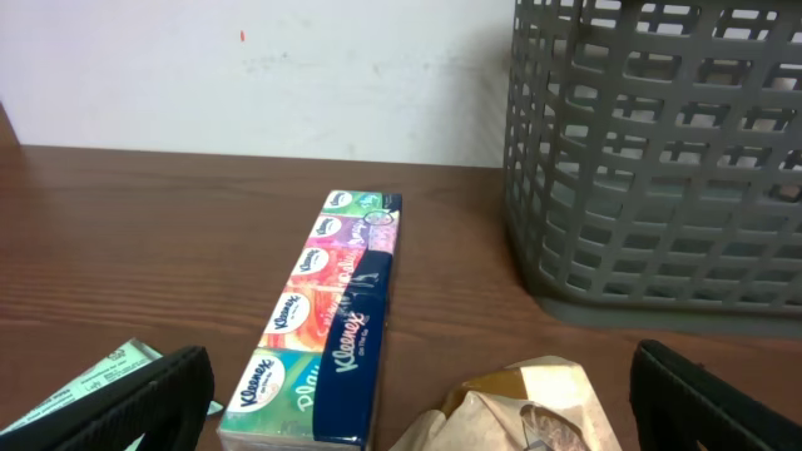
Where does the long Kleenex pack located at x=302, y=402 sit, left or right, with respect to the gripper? From what I can see, left.
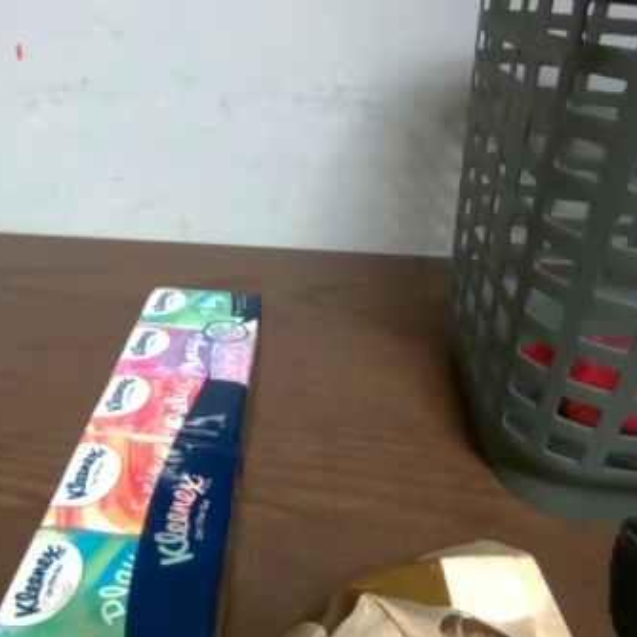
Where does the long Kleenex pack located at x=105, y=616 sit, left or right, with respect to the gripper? From what I can see, left.
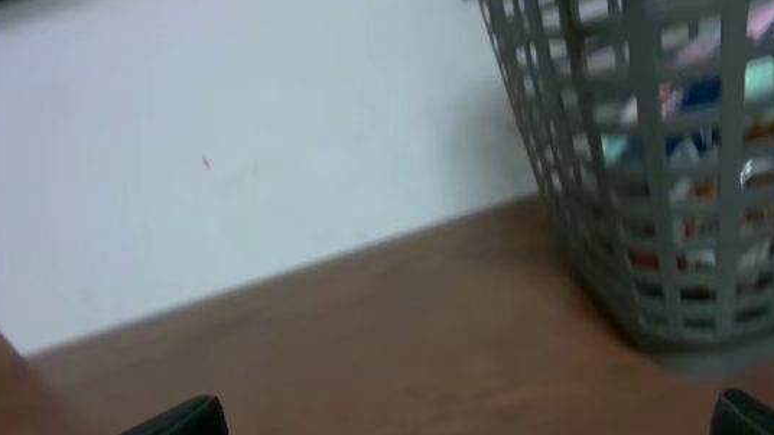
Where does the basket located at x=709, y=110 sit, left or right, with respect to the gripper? From what I can see, right.
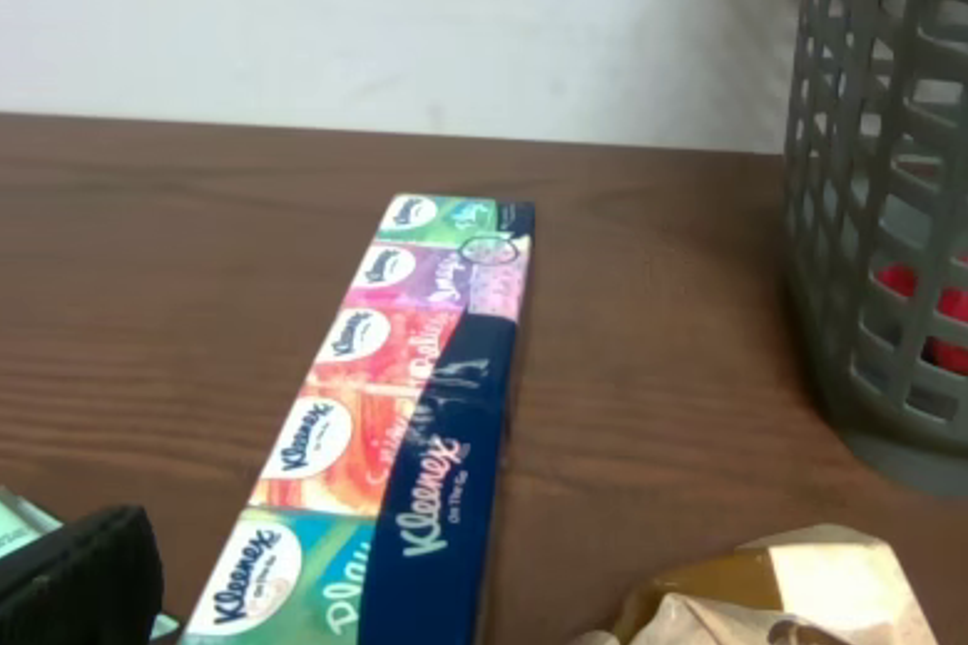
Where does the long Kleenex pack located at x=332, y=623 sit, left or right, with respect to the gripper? From what I can see, left.
